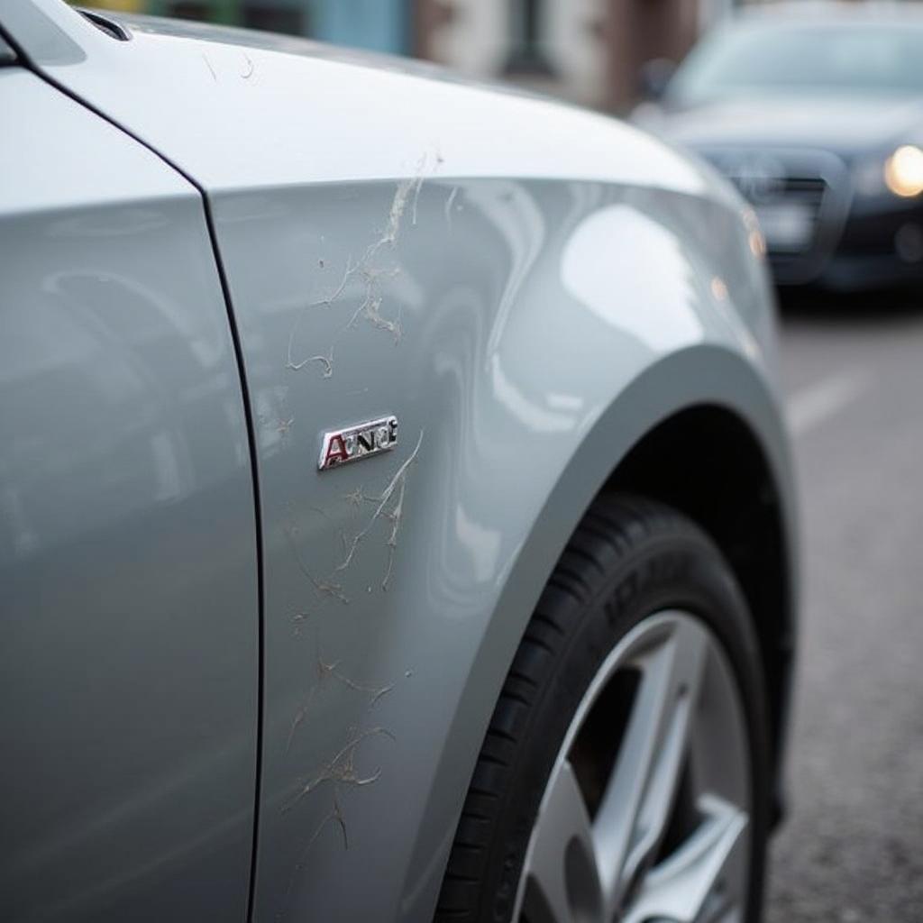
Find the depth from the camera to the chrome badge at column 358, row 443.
82.2 inches
